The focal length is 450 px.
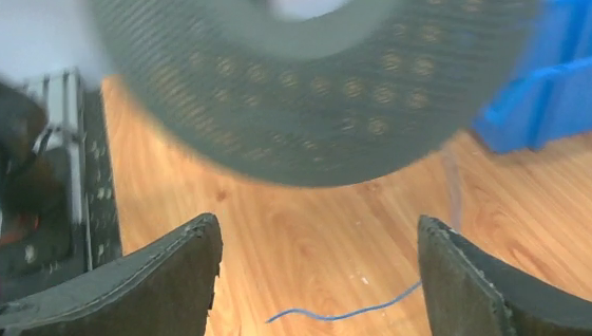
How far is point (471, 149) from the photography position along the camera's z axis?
1.750ft

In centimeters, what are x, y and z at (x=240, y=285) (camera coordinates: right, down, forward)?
(-5.2, 11.3, 43.8)

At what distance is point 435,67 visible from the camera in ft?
0.592

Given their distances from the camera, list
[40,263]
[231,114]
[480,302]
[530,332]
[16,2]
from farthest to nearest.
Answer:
[16,2], [40,263], [231,114], [480,302], [530,332]

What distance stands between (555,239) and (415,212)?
0.140 meters

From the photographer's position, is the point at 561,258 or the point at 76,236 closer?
the point at 561,258

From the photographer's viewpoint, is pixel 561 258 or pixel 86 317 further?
pixel 561 258

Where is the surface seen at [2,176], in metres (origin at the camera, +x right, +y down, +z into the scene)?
(-0.286, 0.009, 0.469)

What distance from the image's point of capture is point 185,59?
0.198m

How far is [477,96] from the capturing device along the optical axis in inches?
7.20

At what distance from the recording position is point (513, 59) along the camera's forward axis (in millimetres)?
179

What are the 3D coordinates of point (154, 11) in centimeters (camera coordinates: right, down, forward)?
(-5.8, -6.6, 19.6)

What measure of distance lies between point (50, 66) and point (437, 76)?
2.456ft

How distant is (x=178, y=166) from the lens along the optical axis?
0.575 m

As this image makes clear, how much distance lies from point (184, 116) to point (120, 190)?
1.266 ft

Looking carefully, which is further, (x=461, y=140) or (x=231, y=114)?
(x=461, y=140)

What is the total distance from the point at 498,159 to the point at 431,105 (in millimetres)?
378

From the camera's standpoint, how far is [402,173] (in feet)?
1.704

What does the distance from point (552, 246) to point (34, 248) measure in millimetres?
525

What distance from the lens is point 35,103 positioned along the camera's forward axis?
487mm

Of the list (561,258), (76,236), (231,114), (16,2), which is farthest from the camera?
(16,2)

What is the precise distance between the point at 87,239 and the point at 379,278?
0.324 m

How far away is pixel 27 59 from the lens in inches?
29.46
